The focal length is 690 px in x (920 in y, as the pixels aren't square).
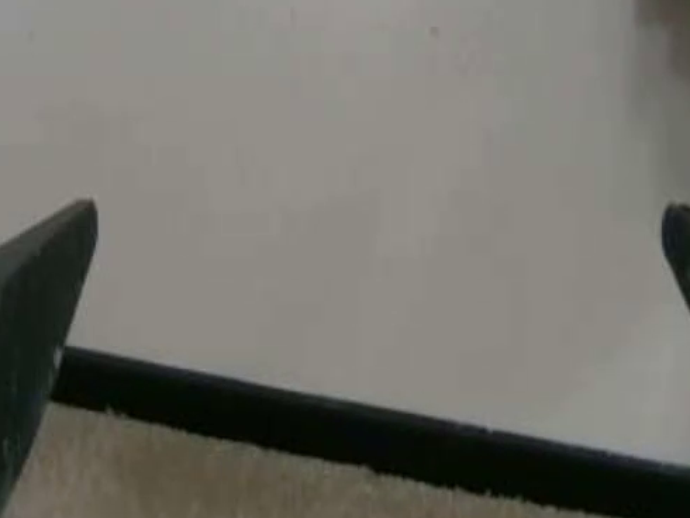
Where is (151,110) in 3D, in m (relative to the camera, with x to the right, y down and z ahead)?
(-0.162, -0.093, 0.565)

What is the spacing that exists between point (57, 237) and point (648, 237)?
0.535m

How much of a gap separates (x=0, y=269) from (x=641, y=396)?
0.615 m

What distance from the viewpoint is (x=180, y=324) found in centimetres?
64.9

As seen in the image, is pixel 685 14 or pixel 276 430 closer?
pixel 685 14

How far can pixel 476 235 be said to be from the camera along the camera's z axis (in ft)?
1.894

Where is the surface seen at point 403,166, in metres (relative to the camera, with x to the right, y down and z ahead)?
(0.046, -0.056, 0.561)

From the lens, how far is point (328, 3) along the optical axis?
515 millimetres

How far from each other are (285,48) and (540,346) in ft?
0.964

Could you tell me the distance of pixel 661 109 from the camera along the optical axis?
20.42 inches

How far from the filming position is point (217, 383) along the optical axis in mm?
667

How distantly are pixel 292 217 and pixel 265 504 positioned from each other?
0.667ft

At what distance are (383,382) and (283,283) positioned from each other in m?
0.118

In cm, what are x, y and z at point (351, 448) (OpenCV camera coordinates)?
(0.5, 13.7, 67.1)

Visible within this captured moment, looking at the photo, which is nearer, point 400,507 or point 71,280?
point 71,280

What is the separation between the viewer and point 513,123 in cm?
53.5

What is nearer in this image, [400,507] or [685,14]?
[685,14]

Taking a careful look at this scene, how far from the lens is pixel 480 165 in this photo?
55.2cm

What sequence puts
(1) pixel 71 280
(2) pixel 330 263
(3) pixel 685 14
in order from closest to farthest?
(1) pixel 71 280 < (3) pixel 685 14 < (2) pixel 330 263

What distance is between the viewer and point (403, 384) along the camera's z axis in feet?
2.117

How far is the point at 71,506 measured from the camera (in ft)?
2.022

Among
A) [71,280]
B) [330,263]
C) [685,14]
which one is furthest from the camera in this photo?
[330,263]

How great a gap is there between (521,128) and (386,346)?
193mm
